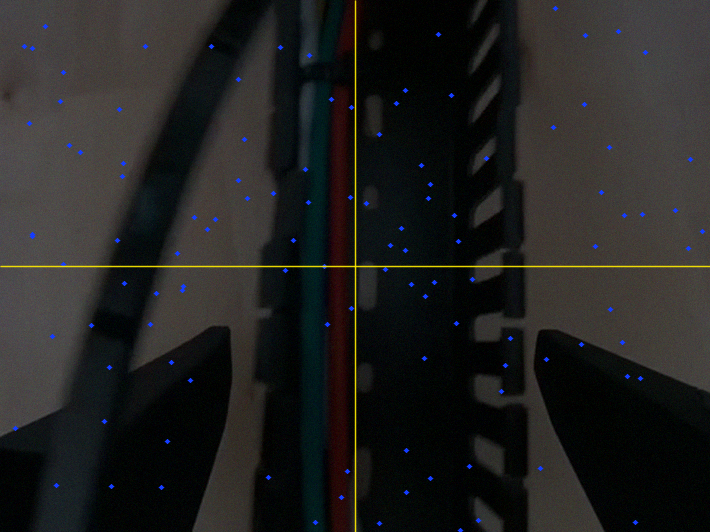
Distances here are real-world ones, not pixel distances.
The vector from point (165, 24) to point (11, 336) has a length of 9.9 centimeters.
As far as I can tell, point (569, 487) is 12.5 centimeters from the camera.
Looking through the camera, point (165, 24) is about 14.3 centimeters away.
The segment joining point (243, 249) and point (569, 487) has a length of 10.8 centimeters.
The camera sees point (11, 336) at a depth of 12.4 centimeters.
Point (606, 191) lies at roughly 14.3 centimeters from the camera.
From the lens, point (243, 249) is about 13.3 centimeters away.
